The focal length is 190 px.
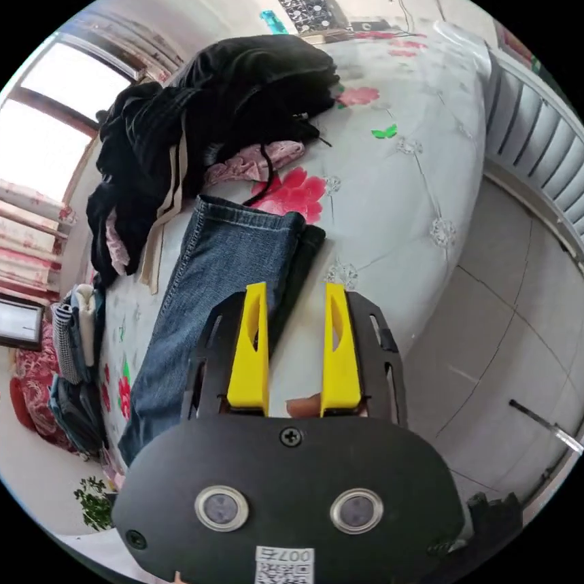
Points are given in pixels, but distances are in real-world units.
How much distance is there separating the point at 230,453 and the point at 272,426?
0.014 metres

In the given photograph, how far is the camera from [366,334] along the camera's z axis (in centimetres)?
8.3

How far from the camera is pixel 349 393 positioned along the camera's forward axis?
6.2cm

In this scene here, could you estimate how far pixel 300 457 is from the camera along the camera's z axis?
40mm

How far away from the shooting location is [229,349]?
0.252 feet

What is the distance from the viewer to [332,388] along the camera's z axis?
6.4cm

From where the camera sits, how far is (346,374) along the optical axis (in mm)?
68

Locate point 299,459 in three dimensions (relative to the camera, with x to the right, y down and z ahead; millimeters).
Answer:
(2, 44, 39)

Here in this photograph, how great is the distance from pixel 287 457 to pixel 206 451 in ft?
0.074

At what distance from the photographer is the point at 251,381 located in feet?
0.216

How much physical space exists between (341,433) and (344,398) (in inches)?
0.66

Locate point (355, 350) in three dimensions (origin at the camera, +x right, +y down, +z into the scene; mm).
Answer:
(27, 25, 77)

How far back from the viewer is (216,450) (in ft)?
0.130

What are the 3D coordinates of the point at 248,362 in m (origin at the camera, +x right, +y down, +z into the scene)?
(-0.017, 0.028, 0.072)

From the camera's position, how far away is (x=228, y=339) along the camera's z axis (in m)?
0.081
